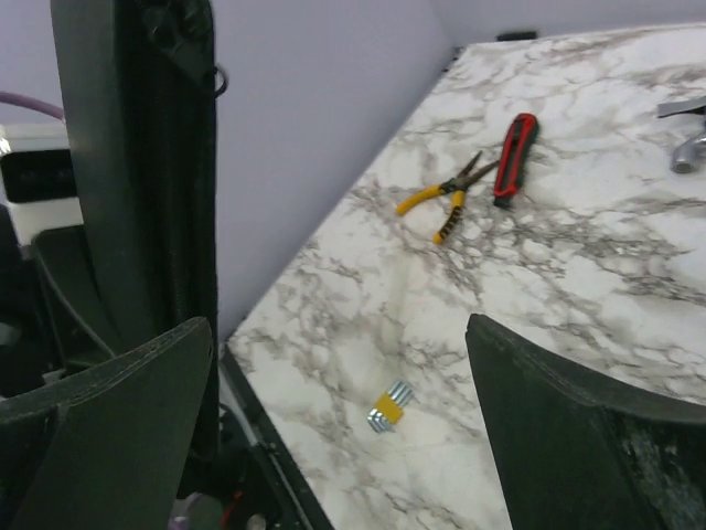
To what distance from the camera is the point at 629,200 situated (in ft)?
1.45

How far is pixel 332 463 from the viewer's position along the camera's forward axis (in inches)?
19.34

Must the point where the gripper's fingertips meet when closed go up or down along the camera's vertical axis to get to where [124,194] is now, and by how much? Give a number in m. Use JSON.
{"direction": "up", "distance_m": 0.045}

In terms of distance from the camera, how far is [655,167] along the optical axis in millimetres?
444

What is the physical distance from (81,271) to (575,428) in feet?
0.83

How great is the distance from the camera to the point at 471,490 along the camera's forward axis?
386 millimetres

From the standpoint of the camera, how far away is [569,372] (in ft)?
0.29

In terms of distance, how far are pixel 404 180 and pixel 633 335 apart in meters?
0.41

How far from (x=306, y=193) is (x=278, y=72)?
208 millimetres

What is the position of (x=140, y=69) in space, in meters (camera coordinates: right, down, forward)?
(-0.067, -0.061, 0.133)

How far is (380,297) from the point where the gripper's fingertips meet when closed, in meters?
0.44

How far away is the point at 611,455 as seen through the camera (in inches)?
2.53

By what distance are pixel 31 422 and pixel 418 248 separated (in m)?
0.55

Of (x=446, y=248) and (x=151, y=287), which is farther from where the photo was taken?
(x=446, y=248)

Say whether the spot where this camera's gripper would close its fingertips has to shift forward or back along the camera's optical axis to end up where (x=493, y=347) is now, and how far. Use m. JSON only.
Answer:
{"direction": "back", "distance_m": 0.031}

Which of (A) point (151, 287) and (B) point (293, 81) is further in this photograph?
(B) point (293, 81)

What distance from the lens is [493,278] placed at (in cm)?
49.2

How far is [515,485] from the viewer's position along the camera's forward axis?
0.341ft

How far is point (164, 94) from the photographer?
13.8cm

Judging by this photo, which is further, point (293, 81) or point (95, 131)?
point (293, 81)

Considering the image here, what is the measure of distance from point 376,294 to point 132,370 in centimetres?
50.4

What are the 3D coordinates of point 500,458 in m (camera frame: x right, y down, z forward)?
(0.038, 0.051, 0.115)

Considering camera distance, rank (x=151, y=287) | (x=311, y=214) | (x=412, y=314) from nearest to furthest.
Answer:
(x=151, y=287) → (x=412, y=314) → (x=311, y=214)

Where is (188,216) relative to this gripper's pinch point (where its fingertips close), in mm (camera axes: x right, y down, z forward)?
(-53, -37, 4)

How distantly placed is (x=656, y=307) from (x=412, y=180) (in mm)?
394

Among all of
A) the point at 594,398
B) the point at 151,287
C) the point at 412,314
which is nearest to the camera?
the point at 594,398

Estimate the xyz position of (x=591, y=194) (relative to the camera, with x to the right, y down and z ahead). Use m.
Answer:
(0.259, -0.080, 0.473)
